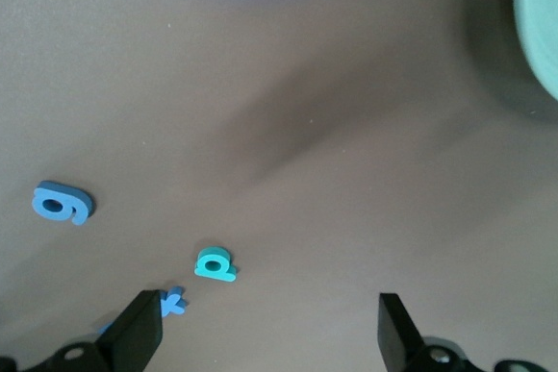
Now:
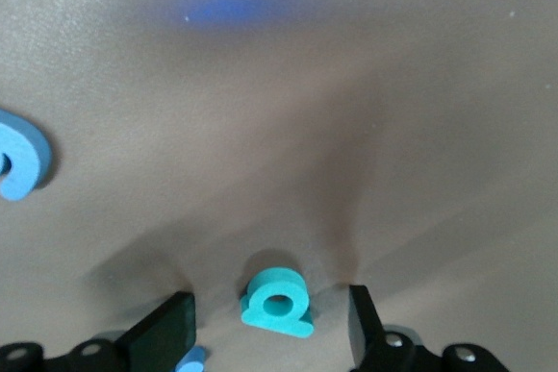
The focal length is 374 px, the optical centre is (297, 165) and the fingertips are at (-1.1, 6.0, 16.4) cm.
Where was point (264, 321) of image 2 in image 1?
[207, 273]
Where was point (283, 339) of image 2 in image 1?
[219, 282]
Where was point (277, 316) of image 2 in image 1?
[213, 271]
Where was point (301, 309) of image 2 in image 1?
[226, 267]
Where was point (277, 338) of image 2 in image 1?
[216, 282]
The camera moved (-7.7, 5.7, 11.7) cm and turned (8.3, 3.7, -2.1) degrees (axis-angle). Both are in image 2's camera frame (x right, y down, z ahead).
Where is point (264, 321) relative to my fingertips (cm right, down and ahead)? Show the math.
In image 1: (207, 273)
Lens distortion: small
With the camera's turn undone = (207, 273) rotated by (-8.3, -3.7, 2.1) degrees = (170, 333)
Disparity in x = 170 − 264 = -94 px
Pixels from centre = 170 − 297 = -127 px
Depth = (focal length × move right − pixels from centre × move ahead) / disparity = (374 × (-7.7) − (-127) × 11.7) / (-94) = (-2879.8 − (-1485.9)) / (-94) = -1393.9 / (-94) = 14.8 cm
Right of the camera = (x − centre x) × depth / focal length = (264 − 297) × 14.8 / 374 = -1.3 cm
Down from the camera = (y − centre y) × depth / focal length = (321 − 165) × 14.8 / 374 = 6.2 cm
Offset = (right, down, depth) − fingertips = (-1.3, 6.2, 14.8) − (-1.1, 6.0, 16.4) = (-0.2, 0.2, -1.6) cm
Between the fingers? yes
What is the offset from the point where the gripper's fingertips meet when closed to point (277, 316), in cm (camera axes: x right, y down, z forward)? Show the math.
In image 1: (213, 271)
Lens distortion: small
With the camera's turn undone = (213, 271) rotated by (-8.3, -3.7, 2.1) degrees = (177, 331)
Disparity in x = 177 − 277 = -100 px
Pixels from centre = 177 − 297 = -120 px
Depth = (focal length × move right − pixels from centre × move ahead) / disparity = (374 × (-7.7) − (-120) × 11.7) / (-100) = (-2879.8 − (-1404)) / (-100) = -1475.8 / (-100) = 14.8 cm
Right of the camera = (x − centre x) × depth / focal length = (277 − 297) × 14.8 / 374 = -0.8 cm
Down from the camera = (y − centre y) × depth / focal length = (316 − 165) × 14.8 / 374 = 6.0 cm
Offset = (right, down, depth) − fingertips = (-0.8, 6.0, 14.8) − (-1.1, 6.0, 16.4) = (0.3, 0.0, -1.6) cm
Between the fingers? yes
